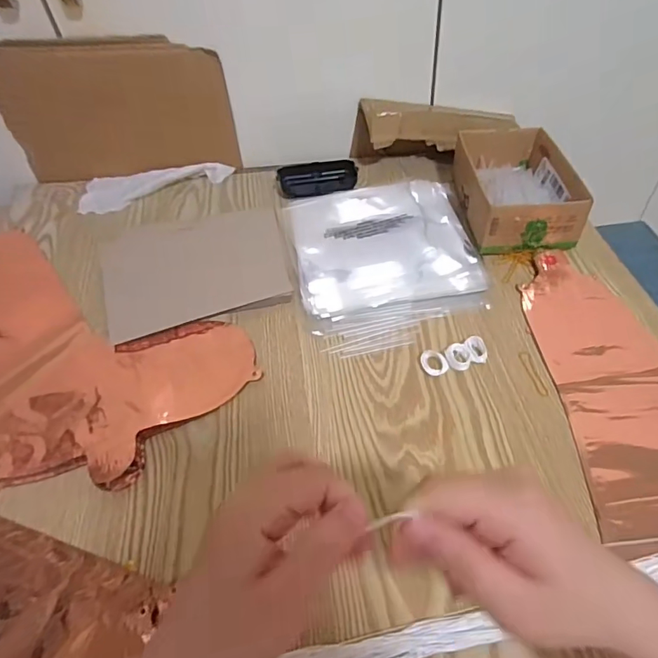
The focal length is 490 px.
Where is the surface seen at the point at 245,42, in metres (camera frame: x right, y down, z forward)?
(-0.105, -0.369, 0.630)

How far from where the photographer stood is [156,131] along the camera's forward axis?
2.342 feet

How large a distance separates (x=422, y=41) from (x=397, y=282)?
1.180 feet

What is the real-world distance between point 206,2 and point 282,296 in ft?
1.212

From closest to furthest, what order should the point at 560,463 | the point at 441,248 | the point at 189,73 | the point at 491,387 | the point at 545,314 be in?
the point at 560,463, the point at 491,387, the point at 545,314, the point at 441,248, the point at 189,73

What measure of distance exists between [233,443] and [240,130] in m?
0.466

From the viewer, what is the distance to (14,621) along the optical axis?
0.373m

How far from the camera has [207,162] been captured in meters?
0.732

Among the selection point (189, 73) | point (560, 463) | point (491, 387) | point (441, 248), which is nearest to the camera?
point (560, 463)

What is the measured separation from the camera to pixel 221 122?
27.49 inches

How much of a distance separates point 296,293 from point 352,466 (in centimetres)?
21.7

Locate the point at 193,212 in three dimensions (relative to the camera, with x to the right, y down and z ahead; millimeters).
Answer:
(-182, -160, 684)

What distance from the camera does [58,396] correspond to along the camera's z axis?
49.0 centimetres

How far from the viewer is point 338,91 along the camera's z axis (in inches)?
27.41

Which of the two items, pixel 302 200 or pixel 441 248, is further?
pixel 302 200

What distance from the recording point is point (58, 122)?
69.7 cm

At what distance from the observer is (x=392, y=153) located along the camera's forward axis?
73.2cm

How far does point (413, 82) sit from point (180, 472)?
0.597 m

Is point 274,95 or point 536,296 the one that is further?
point 274,95

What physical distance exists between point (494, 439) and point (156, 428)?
0.999 feet

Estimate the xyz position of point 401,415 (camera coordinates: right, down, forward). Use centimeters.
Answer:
(6.9, 8.1, 45.4)

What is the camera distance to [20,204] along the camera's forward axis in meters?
0.709

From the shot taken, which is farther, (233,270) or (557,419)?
(233,270)
